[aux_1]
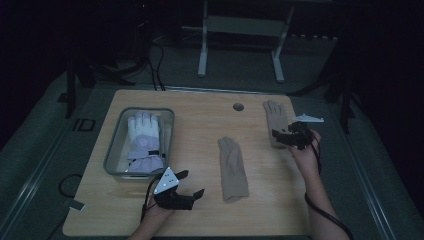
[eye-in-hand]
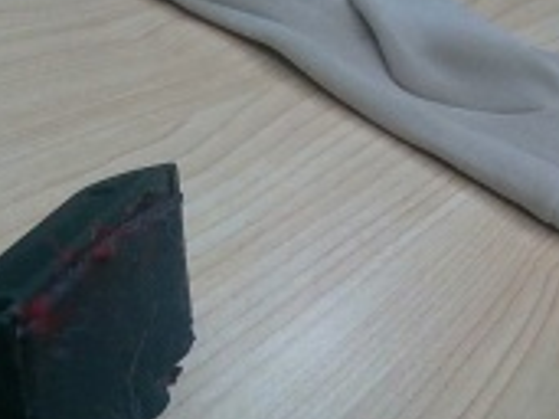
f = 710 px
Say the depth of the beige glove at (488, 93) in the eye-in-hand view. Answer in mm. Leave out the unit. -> 233
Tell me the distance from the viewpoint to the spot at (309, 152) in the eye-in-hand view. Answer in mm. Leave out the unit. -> 216
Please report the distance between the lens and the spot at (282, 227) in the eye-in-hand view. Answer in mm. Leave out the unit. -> 192
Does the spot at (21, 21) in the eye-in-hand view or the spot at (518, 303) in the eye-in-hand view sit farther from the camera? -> spot at (21, 21) in the eye-in-hand view
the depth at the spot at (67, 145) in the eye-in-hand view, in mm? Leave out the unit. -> 212
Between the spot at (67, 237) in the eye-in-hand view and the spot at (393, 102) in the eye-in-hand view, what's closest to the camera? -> spot at (67, 237) in the eye-in-hand view
